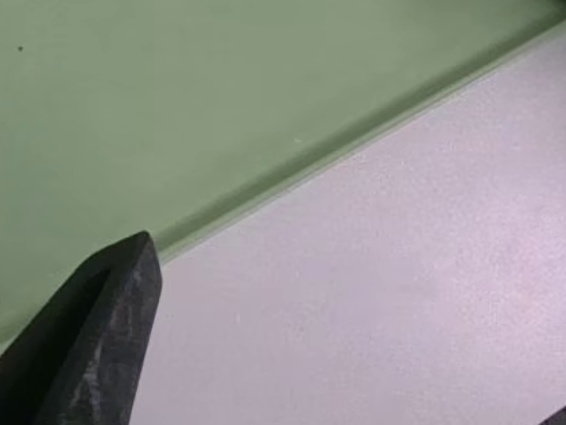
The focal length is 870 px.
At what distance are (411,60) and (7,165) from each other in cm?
15.5

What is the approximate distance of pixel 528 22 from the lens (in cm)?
35.6

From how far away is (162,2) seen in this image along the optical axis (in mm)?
331

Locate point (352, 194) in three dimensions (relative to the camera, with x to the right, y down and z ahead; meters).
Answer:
(0.028, -0.007, 0.346)

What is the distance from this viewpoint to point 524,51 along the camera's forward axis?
1.156 ft

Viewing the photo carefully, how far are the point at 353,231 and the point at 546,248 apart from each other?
0.085 meters

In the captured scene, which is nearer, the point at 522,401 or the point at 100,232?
the point at 100,232

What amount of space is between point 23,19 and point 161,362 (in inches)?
5.12

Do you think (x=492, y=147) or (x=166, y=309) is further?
(x=492, y=147)

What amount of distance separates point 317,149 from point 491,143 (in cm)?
7.3

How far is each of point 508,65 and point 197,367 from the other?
17.4 centimetres

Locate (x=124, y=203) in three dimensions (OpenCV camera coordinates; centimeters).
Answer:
(-5.6, -0.3, 32.9)

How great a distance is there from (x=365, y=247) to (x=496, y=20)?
0.350 ft

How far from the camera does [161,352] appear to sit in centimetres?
33.4

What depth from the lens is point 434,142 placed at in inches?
13.81

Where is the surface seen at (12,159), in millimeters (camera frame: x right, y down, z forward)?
(-92, -17, 323)

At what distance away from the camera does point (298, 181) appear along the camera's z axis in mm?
331

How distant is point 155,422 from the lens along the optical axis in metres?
0.333

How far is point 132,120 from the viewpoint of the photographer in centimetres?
33.0

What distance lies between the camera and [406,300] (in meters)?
0.349

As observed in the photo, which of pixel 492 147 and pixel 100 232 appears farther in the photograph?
pixel 492 147
